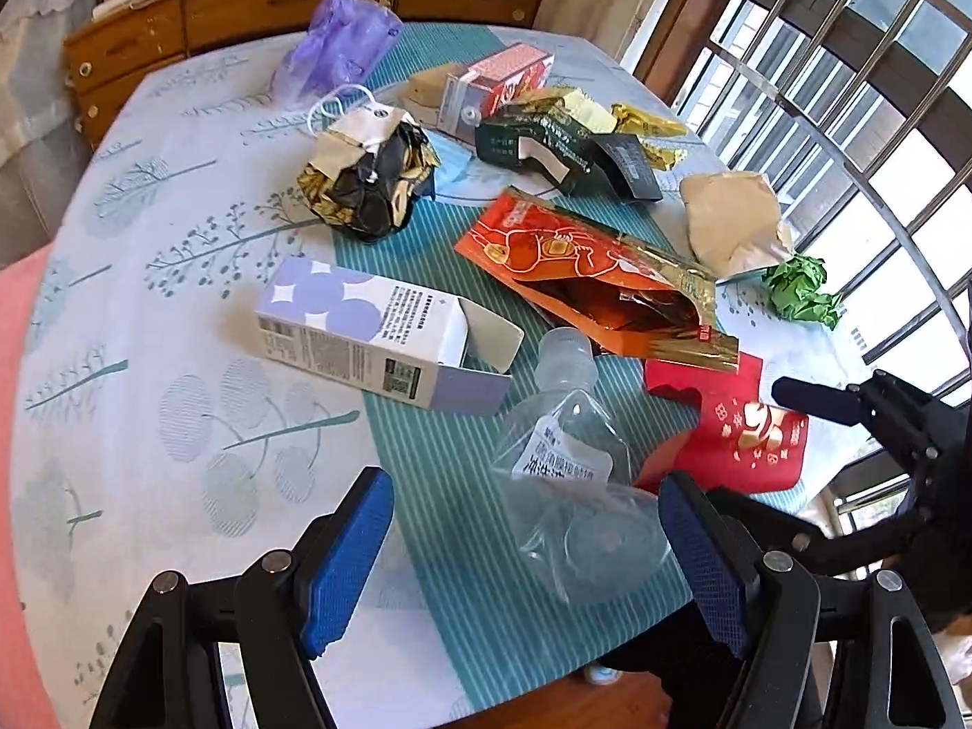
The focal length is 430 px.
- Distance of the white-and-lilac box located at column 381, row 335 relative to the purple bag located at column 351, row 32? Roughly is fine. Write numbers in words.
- Thirty-five centimetres
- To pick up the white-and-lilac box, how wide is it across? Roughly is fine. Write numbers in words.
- Five centimetres
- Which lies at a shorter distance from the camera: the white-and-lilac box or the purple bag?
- The white-and-lilac box
